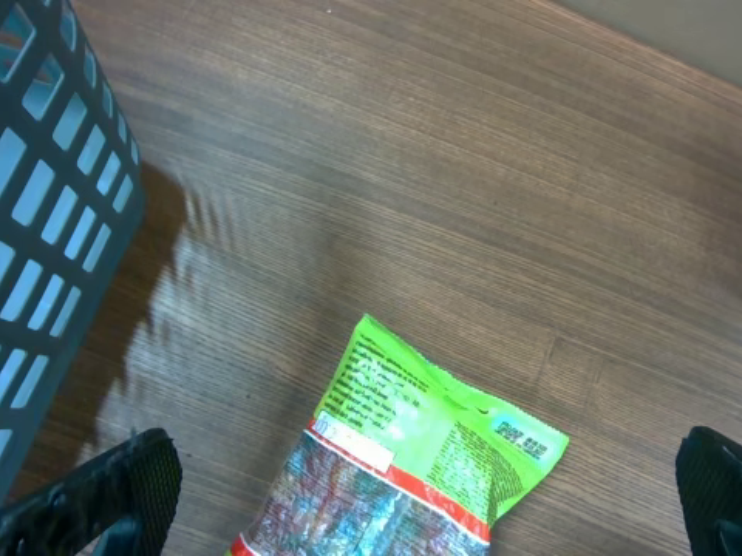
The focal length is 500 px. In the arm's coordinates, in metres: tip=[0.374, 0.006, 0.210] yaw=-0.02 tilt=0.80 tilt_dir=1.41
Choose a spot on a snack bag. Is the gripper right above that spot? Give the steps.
Snack bag: at (421, 456)
Going straight down, the gripper lands at: (377, 453)
Gap right in the image ≈ 0.023 m
Gap up in the image ≈ -0.002 m
Image right, in the arm's axes = (cos(yaw), sin(yaw)) = (cos(-0.02), sin(-0.02)) = (1.000, -0.020)
Image up, in the arm's axes = (-sin(yaw), cos(yaw)) = (0.020, 1.000)
Move = gap right · image right + gap up · image up = 0.023 · (1.000, -0.020) + (-0.002) · (0.020, 1.000) = (0.023, -0.002) m
Target = tip + move = (0.374, 0.006) + (0.023, -0.002) = (0.397, 0.004) m
Distance to move = √(0.023² + (-0.002)²) = 0.023 m
Lined up (within 0.02 m)? 0.023 ≥ 0.02, so no
